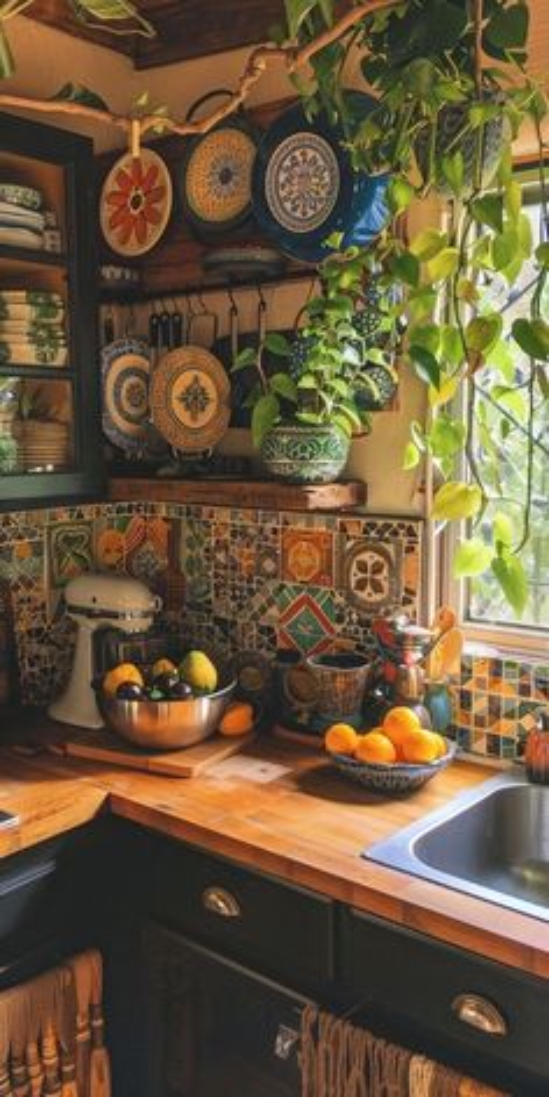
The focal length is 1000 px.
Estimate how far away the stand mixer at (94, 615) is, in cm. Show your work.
Opposite edges: (113, 575), (94, 731)
Physical span ≈ 33.2 cm
Span in the image = √((113 − 94)² + (731 − 575)²) = 157 px
Distance = focal length × physical span ÷ span in the image = 1000 × 33.2 ÷ 157 = 211.5 cm
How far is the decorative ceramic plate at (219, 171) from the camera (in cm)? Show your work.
Opposite edges: (219, 128), (219, 227)
Physical span ≈ 20.9 cm
Span in the image = 227 − 128 = 99 px
Distance = focal length × physical span ÷ span in the image = 1000 × 20.9 ÷ 99 = 211.1 cm
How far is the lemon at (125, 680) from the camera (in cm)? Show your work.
Opposite edges: (102, 683), (143, 683)
Physical span ≈ 8.1 cm
Span in the image = 143 − 102 = 41 px
Distance = focal length × physical span ÷ span in the image = 1000 × 8.1 ÷ 41 = 197.6 cm
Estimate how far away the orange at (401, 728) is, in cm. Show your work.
Opposite edges: (385, 734), (415, 712)
Physical span ≈ 6.6 cm
Span in the image = √((415 − 385)² + (734 − 712)²) = 37 px
Distance = focal length × physical span ÷ span in the image = 1000 × 6.6 ÷ 37 = 178.4 cm
